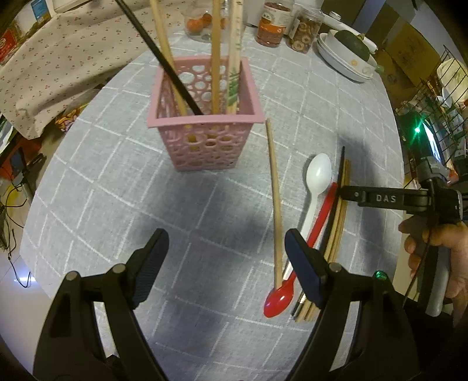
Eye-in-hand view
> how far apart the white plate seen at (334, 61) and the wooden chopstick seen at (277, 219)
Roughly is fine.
Around 39 centimeters
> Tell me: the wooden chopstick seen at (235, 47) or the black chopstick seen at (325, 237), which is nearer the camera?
The wooden chopstick
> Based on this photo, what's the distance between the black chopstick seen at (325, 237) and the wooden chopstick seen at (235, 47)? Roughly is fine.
Around 23 centimeters
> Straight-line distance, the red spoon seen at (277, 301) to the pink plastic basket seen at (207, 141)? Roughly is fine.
Around 18 centimeters
